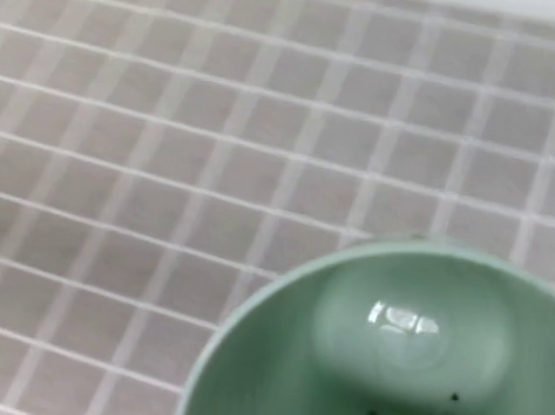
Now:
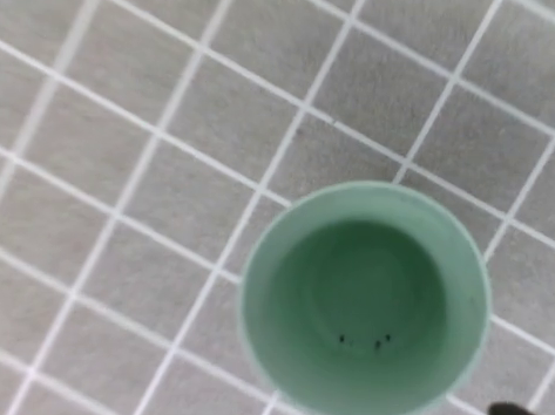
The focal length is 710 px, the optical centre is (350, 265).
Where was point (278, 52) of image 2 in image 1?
[224, 233]
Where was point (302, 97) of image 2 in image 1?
[245, 261]
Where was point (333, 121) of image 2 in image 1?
[272, 274]
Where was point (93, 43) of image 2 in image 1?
[83, 252]
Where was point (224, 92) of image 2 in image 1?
[186, 268]
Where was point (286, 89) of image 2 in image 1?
[233, 258]
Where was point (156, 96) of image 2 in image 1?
[134, 280]
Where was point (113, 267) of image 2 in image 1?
out of view
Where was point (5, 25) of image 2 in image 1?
[16, 250]
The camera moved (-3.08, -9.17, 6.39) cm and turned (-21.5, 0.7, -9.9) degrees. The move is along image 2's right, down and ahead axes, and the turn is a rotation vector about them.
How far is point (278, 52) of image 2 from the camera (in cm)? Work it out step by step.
In image 1: (224, 233)
Lens distortion: small
With the camera's turn undone = (224, 233) rotated by (21.5, -0.7, 9.9) degrees = (235, -77)
Disparity in y = -77 - 52 = -129 px
Pixels from centre = -77 - 265 = -342 px
Depth = (focal length × move down - pixels from centre × move ahead) / disparity = (710 × (-9.17) - (-342) × 6.39) / (-129) = (-6510.7 - (-2185.38)) / (-129) = -4325.32 / (-129) = 33.5 cm
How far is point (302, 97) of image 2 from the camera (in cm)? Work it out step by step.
In image 1: (245, 261)
Lens distortion: small
With the camera's turn undone = (245, 261) rotated by (21.5, -0.7, 9.9) degrees = (254, -39)
Disparity in y = -39 - 97 = -136 px
Pixels from centre = -39 - 265 = -304 px
Depth = (focal length × move down - pixels from centre × move ahead) / disparity = (710 × (-9.17) - (-304) × 6.39) / (-136) = (-6510.7 - (-1942.56)) / (-136) = -4568.14 / (-136) = 33.6 cm
